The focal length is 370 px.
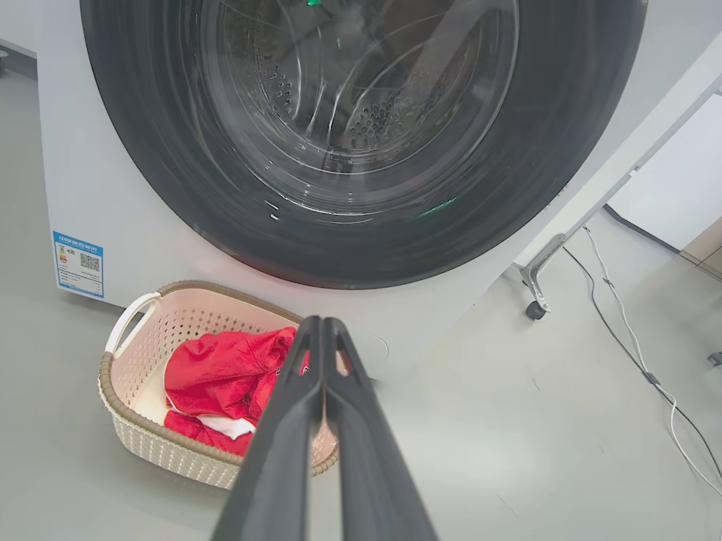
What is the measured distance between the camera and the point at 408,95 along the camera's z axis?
1.279ft

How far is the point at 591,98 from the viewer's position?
0.32m

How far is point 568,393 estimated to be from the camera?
0.97 m

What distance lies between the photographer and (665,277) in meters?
2.50

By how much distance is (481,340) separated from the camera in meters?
0.95

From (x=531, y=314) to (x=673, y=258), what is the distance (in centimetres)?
279.1

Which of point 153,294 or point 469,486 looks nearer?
point 153,294

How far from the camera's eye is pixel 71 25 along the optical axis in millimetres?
299

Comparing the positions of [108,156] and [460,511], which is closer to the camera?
[108,156]

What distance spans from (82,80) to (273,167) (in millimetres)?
198

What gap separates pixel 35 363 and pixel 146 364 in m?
0.14

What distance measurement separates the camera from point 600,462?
2.705 ft

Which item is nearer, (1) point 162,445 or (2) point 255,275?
(1) point 162,445

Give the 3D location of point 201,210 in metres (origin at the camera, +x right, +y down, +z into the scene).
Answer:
(-0.166, -0.064, 0.378)

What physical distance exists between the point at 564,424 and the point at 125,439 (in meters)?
0.89

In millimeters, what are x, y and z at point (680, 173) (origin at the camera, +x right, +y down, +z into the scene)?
(2248, -679, 2796)

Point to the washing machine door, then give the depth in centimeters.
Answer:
(362, 225), 41.3 centimeters

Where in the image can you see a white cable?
(644, 368)

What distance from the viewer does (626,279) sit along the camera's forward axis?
2.01m
